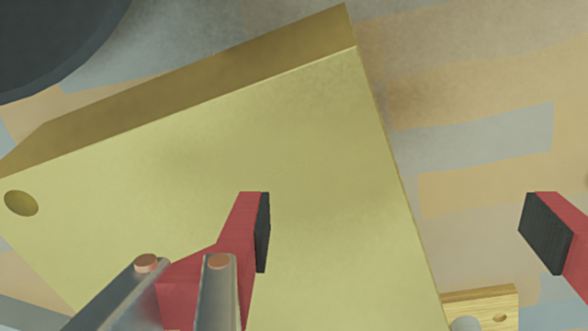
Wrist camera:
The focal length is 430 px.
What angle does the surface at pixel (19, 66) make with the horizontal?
Approx. 66°

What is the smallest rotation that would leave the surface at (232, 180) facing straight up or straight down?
Approx. 0°

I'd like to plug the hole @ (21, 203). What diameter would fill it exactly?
Approx. 1.5 cm

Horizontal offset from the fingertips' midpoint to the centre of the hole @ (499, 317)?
Approx. 21.2 cm

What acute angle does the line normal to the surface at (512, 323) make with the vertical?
Approx. 0°

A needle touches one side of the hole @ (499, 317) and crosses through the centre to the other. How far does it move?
Approx. 1.0 cm

